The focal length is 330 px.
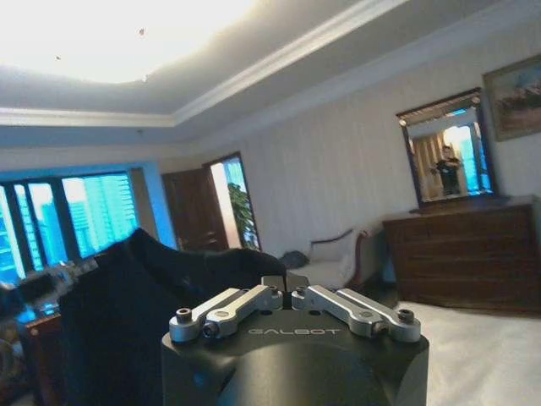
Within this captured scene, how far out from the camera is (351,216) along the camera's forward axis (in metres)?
3.856

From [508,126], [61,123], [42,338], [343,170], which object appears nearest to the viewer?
[42,338]

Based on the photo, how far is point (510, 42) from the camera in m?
2.671

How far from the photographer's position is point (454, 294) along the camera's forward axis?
111.55 inches

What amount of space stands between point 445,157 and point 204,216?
3.489m

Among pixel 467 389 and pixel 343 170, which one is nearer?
pixel 467 389

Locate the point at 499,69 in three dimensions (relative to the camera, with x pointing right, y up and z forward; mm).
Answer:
(1948, 1142, 2741)

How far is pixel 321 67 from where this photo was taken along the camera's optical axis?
319.8 cm

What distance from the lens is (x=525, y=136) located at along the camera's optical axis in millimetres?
2707

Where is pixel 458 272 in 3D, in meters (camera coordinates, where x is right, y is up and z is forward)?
(1.627, -0.564, 2.780)

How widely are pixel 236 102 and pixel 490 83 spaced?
7.973 ft

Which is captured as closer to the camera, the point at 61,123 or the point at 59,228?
the point at 61,123

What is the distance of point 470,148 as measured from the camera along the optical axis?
9.684 ft

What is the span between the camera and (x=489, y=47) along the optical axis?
2.761m

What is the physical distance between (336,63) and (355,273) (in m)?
2.024

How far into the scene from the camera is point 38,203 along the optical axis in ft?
14.591

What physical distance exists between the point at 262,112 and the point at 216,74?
1.331 metres

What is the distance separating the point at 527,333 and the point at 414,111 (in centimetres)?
239.3

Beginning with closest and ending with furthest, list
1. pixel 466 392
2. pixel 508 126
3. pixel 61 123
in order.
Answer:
pixel 466 392 < pixel 508 126 < pixel 61 123

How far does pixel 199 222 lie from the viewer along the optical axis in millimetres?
5183

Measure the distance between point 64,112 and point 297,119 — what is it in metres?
2.515

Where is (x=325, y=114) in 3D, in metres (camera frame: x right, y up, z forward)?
(0.692, 1.062, 3.840)

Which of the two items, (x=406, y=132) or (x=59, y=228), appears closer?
(x=406, y=132)
